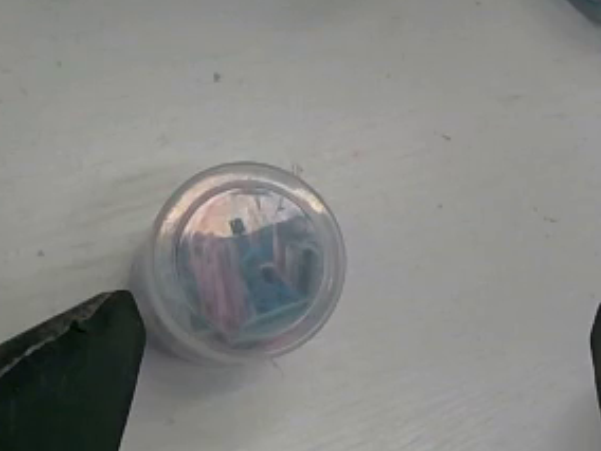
[request] How far is the surface at [62, 100] located from the surface at [193, 255]? No need to be exact.
[reply] 8cm
[request] I want to know how far the surface at [441, 358] is from the camera. No need to be exact.
[reply] 32cm
[request] How far are the surface at [348, 115] and the surface at [246, 145] from each other? No need to be exact.
[reply] 4cm
[request] Does the surface at [331, 111] appear closer to the camera than the surface at [193, 255] in this picture? Write 1 for yes and 0 for no.
[reply] 0
